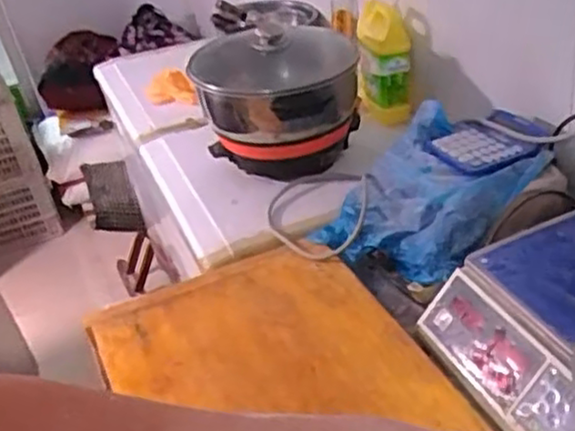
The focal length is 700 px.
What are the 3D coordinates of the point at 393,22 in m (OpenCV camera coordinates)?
(0.208, -0.360, 1.341)

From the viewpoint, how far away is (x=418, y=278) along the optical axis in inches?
38.31

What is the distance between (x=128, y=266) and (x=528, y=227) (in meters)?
2.040

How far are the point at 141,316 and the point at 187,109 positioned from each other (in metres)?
0.674

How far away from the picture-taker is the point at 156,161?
1487 millimetres

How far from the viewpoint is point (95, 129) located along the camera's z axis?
2847 mm

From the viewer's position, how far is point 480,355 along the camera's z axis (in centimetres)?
84.6

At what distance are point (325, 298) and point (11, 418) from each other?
2.160ft

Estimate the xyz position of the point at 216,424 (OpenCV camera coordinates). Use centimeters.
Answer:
(-3.4, 10.7, 36.1)

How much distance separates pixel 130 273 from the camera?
2.772m

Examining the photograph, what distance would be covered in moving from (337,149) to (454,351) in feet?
1.704

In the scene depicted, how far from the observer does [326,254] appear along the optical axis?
1073 mm

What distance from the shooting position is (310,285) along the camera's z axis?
3.355 ft

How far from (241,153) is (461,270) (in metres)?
0.517

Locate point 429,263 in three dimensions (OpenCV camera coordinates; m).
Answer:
(0.200, 0.067, 0.949)

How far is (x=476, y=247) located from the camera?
0.935 m

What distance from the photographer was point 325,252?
3.525ft
